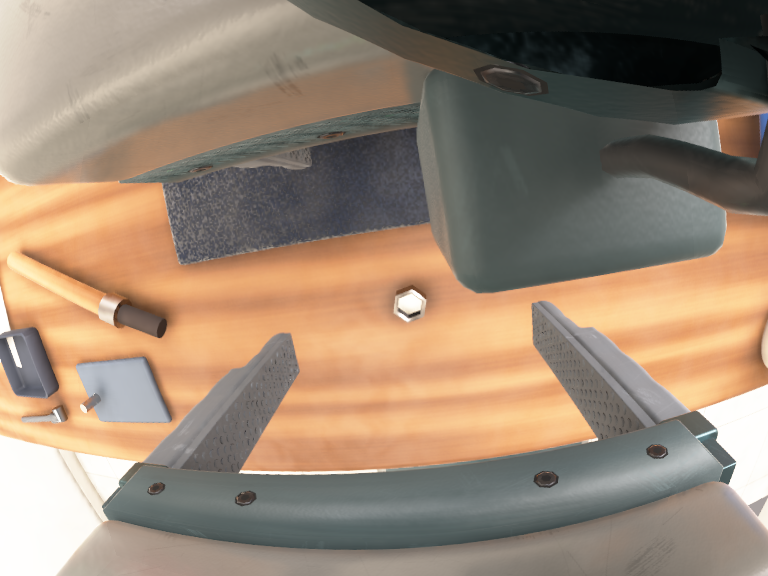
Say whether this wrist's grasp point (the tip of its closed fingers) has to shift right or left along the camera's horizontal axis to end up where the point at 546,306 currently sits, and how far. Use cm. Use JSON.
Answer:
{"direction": "right", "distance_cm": 6.5}

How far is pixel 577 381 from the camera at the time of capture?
13.4cm

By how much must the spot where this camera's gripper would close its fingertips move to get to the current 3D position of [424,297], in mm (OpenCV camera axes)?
(12, -21, 58)

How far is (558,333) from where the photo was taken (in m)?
0.155

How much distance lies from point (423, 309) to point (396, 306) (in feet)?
0.060

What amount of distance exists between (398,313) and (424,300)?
2.0 cm

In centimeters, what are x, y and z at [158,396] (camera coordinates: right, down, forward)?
(-20.8, 10.0, 31.4)

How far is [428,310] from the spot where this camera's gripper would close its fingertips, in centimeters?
7.4

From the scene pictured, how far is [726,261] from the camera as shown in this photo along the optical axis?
9.62 inches

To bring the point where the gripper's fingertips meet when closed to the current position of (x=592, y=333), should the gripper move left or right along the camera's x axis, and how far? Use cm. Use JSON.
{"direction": "right", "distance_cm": 6.9}

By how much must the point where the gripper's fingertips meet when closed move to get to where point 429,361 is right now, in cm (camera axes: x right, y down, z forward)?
(1.9, 2.7, 8.2)

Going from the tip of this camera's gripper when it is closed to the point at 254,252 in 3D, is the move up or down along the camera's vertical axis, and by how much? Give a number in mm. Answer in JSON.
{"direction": "up", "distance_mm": 53}

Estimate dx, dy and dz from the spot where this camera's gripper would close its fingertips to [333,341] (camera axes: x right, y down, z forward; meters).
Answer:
(-0.052, 0.012, 0.083)

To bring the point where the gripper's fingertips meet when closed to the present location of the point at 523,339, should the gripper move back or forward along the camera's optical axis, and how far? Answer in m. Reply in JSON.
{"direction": "forward", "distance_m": 0.071}

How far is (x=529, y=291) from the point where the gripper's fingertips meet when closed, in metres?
0.110

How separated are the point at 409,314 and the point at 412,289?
22mm

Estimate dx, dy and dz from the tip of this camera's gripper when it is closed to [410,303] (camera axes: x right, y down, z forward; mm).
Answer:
(4, -16, 67)

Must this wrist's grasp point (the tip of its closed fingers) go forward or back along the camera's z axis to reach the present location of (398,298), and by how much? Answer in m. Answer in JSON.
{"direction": "forward", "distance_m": 0.057}

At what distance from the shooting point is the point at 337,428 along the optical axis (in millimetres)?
312

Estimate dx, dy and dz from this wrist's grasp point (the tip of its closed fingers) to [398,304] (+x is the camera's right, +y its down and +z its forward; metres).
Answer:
(-0.005, -0.016, 0.062)
